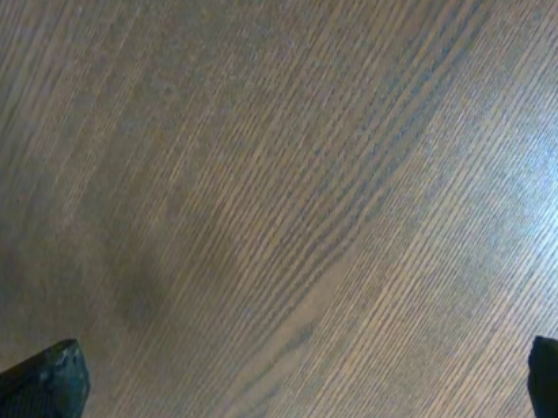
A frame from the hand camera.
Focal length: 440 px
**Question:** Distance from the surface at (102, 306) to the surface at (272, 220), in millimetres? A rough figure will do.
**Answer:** approximately 98mm

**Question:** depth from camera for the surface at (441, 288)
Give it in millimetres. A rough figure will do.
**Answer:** approximately 203mm

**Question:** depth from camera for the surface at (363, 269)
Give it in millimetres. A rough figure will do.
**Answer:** approximately 207mm

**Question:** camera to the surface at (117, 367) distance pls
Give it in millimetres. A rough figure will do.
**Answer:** approximately 230mm

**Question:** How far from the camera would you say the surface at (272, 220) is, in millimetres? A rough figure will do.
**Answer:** approximately 211mm

